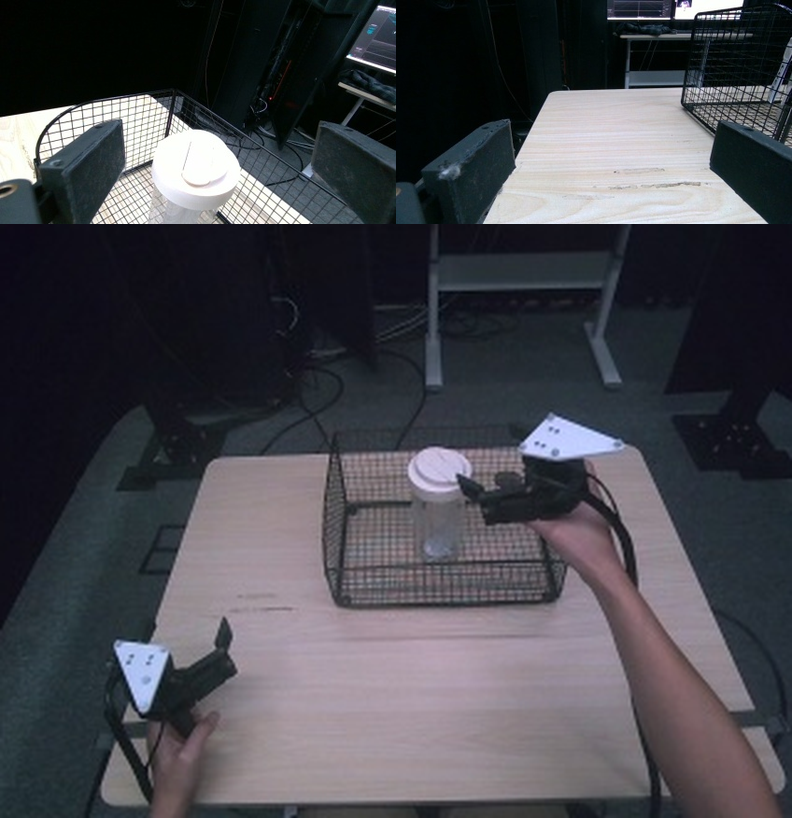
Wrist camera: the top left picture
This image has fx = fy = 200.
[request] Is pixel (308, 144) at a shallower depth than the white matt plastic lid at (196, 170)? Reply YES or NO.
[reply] NO
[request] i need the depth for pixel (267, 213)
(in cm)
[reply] Around 37.2 centimeters
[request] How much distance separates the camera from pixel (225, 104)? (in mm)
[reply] Around 1761 millimeters
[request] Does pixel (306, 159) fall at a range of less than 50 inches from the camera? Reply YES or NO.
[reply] NO
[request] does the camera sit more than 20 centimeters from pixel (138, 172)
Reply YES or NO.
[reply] YES
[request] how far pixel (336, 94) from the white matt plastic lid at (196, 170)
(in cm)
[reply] Around 173.2 centimeters
